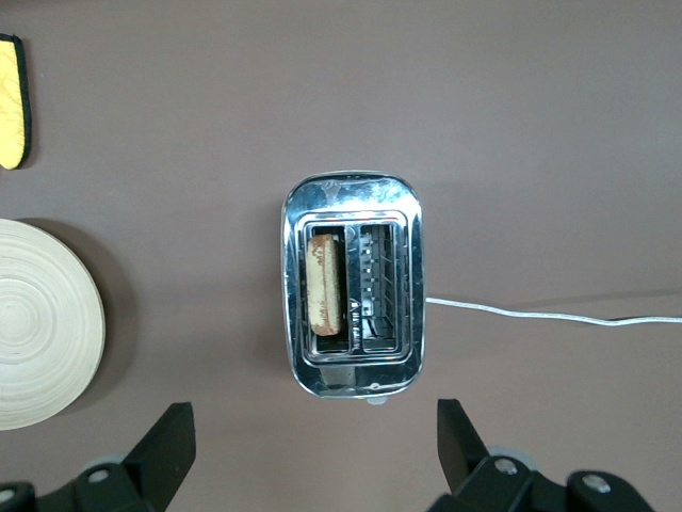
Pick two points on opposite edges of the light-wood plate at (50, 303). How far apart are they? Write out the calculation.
Real span ≈ 25.6 cm
Edges: (52, 237), (52, 415)
Span in the image = 415 − 237 = 178 px
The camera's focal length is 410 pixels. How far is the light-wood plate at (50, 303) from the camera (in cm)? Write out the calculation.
Distance from the camera = focal length × real span ÷ span in the image = 410 × 25.6 ÷ 178 = 59.0 cm
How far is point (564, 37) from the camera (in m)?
0.608
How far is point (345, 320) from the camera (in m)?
0.469
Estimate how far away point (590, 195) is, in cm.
63.0
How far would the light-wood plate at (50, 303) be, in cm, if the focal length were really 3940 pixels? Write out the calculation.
Distance from the camera = focal length × real span ÷ span in the image = 3940 × 25.6 ÷ 178 = 566.7 cm
